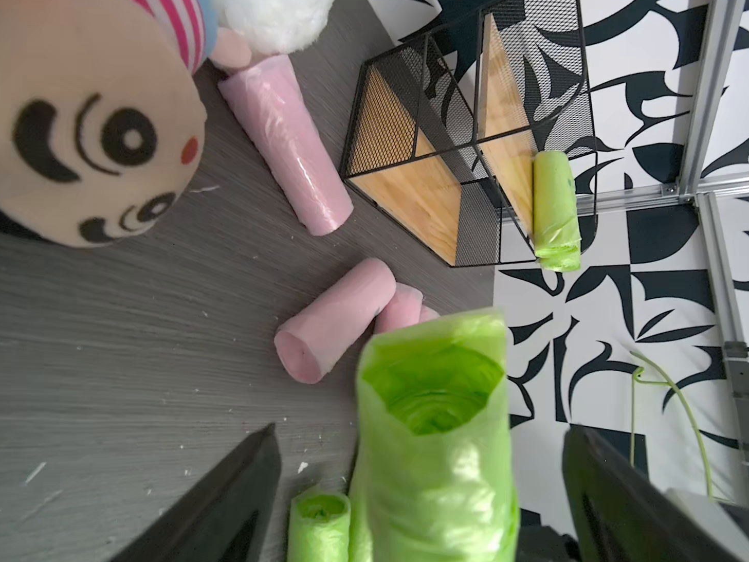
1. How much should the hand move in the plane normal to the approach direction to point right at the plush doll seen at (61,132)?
left 0.121 m, up 0.071 m
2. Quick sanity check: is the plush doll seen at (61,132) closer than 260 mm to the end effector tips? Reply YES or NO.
YES
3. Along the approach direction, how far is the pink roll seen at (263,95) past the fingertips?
0.215 m
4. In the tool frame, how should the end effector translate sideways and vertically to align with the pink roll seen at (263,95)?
left 0.111 m, up 0.073 m
